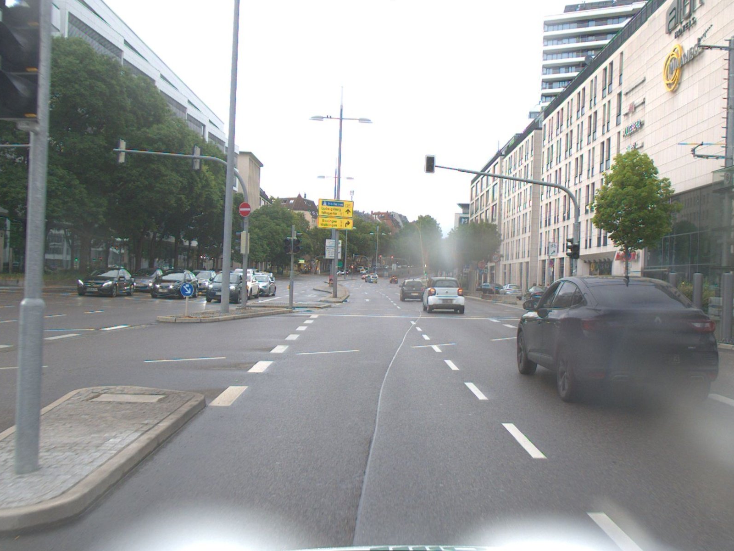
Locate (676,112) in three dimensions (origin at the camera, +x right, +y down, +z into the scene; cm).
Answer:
(2106, -1056, 4974)

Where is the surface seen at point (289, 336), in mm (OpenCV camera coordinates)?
(-1929, 1439, 18472)

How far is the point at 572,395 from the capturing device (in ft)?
30.1

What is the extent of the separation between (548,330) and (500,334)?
9884 mm

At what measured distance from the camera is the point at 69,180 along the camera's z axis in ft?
155

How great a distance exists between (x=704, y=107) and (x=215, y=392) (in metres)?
43.6

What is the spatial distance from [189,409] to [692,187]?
4594 centimetres

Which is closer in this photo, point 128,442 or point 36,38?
point 36,38

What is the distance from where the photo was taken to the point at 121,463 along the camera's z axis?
5859mm

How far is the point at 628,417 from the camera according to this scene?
847cm

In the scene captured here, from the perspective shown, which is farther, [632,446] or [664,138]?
[664,138]

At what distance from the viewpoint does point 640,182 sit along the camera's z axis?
35584 mm

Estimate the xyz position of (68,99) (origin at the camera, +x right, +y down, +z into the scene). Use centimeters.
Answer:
(-1863, -1045, 4685)

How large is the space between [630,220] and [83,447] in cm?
3253

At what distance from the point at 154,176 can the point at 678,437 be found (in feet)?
154

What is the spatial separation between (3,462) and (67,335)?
1275 cm

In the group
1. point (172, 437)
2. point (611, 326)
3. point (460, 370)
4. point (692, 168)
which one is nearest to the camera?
point (172, 437)

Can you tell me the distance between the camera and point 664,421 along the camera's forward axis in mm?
8255

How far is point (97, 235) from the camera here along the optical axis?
208 feet

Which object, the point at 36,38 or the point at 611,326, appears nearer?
the point at 36,38

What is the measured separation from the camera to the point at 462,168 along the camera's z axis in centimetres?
3207

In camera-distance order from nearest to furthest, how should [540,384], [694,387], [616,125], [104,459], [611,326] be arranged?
[104,459] → [694,387] → [611,326] → [540,384] → [616,125]

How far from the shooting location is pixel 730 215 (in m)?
19.9
